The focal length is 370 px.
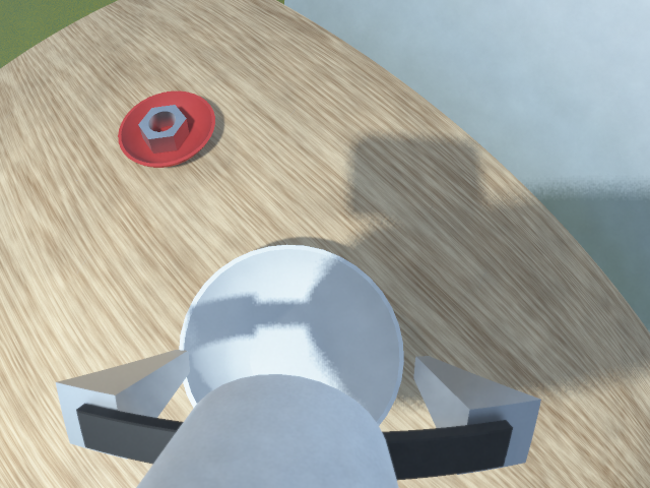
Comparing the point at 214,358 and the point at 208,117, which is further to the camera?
the point at 208,117

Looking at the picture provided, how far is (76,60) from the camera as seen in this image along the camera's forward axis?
0.34 m

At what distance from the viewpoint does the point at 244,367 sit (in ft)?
0.79

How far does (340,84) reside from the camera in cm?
37.5

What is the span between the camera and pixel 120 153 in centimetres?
29.7

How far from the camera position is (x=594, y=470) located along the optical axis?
0.24m

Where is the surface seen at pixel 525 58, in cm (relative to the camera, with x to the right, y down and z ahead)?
(29.6, -27.2, 43.6)

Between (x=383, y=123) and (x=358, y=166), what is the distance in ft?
0.22

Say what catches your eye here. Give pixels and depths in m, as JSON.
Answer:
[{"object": "bowl", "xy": [295, 326], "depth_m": 0.259}, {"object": "nut", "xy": [163, 120], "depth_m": 0.302}]

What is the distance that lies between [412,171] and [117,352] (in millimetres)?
301

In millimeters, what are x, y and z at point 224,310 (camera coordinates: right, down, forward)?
(-67, 45, 238)

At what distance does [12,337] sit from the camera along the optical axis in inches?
8.41

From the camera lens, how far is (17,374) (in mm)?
204

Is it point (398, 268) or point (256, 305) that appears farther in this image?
point (398, 268)

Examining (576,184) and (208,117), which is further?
(576,184)

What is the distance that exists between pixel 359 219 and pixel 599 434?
331mm

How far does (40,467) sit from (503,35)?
0.72m

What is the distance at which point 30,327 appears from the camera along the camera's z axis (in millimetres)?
221
